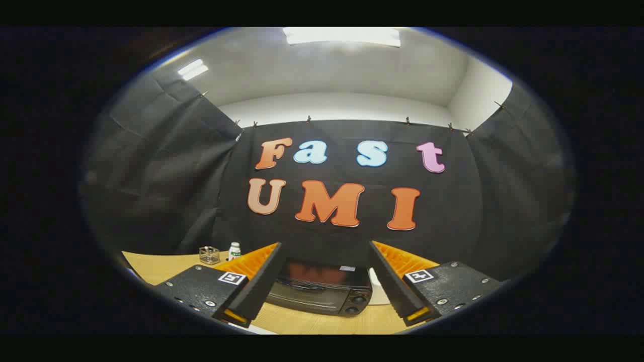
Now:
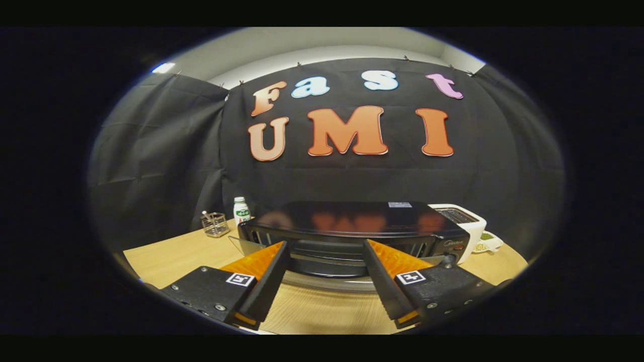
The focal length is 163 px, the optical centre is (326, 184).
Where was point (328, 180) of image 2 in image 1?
[307, 240]
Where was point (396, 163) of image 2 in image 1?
[364, 232]
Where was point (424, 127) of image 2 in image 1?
[395, 206]
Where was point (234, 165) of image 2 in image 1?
[230, 207]
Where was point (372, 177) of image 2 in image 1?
[342, 243]
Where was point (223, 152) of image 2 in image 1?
[223, 192]
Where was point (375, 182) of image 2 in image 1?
[344, 247]
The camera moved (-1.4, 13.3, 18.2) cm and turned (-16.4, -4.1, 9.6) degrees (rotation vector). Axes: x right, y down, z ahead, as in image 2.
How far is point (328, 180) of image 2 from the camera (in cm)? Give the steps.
In image 1: (307, 240)
Lens distortion: too large to triangulate
Estimated depth ≈ 74.3 cm
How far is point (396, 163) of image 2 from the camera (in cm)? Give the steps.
In image 1: (364, 232)
Lens distortion: too large to triangulate
Estimated depth ≈ 64.5 cm
